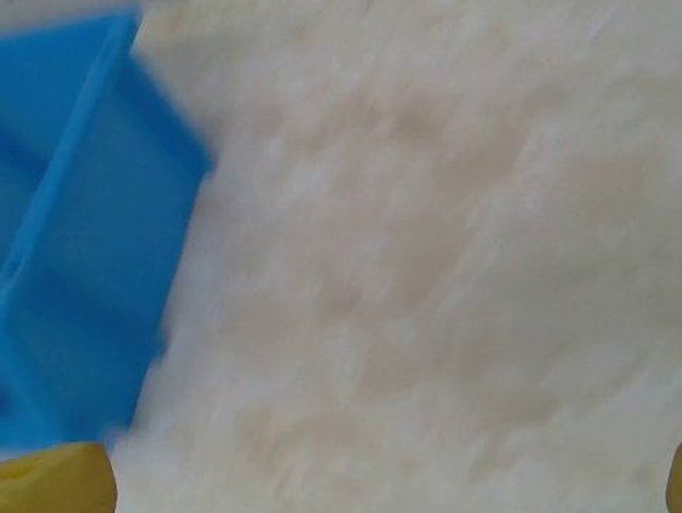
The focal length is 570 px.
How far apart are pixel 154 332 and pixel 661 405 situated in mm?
275

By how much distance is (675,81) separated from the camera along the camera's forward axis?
1.061 feet

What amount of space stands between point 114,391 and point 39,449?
43 millimetres

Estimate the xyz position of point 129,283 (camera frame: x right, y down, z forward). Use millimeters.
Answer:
(-118, 15, 327)

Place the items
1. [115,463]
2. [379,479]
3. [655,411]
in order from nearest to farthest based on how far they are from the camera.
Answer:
[655,411] → [379,479] → [115,463]

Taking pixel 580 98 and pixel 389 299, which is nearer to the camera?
pixel 389 299

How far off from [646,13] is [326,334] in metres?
0.295

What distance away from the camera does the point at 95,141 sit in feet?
1.006

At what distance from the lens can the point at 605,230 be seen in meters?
0.292

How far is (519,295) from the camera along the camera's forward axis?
0.291 meters

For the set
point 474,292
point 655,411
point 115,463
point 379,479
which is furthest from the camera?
point 115,463

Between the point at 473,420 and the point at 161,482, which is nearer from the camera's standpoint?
the point at 473,420

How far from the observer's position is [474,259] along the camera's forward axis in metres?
0.309

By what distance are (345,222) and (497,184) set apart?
9.5cm

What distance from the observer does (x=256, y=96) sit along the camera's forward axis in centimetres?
43.8

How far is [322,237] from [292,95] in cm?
13.3

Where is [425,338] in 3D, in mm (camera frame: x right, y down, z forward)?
(45, 43, 297)

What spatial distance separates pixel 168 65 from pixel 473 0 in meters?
0.260

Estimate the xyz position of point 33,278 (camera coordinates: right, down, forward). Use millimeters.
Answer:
(-135, 9, 259)

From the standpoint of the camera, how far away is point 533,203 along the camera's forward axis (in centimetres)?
31.4

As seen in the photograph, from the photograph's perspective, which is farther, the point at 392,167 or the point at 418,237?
the point at 392,167

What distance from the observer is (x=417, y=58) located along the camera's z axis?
40.3 cm

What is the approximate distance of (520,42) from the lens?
37.9 cm
